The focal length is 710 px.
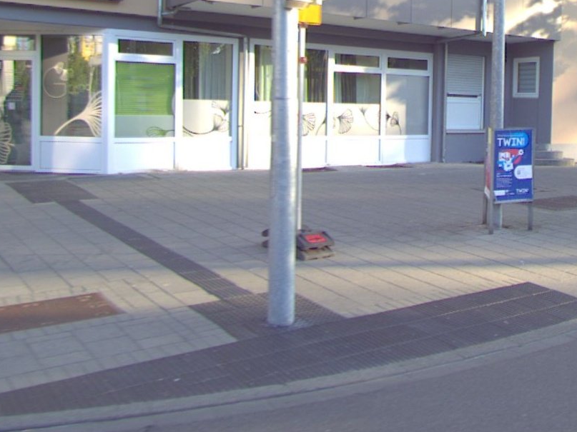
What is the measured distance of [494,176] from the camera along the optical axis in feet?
27.6

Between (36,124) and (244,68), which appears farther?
(36,124)

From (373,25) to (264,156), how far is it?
3.79m

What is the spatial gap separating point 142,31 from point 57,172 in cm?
287

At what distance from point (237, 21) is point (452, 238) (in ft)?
25.2

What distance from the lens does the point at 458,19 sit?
1472cm

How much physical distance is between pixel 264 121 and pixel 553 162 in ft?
23.1

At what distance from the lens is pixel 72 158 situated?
13.4 meters

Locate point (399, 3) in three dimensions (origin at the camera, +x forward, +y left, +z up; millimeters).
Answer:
(13839, -2228, 4128)

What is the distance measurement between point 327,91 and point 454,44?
3.80 m

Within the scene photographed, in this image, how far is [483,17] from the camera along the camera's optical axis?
1508 centimetres

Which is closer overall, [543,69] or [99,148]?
[99,148]

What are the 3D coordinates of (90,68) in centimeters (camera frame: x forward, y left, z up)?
(1543, 418, 303)

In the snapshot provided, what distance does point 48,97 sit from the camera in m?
15.6

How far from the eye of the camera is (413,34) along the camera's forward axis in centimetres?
1611

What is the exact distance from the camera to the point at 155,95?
13599 mm

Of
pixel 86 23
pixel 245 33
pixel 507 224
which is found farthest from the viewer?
pixel 245 33

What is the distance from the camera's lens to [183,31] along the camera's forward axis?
44.6 feet

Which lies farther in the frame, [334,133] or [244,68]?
[334,133]

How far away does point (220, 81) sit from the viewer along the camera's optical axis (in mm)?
14622

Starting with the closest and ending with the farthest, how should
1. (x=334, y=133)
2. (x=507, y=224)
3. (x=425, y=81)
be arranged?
(x=507, y=224)
(x=334, y=133)
(x=425, y=81)

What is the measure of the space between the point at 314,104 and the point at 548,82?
20.3 ft

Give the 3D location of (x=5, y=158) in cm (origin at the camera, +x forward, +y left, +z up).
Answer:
(1540, 579, 118)
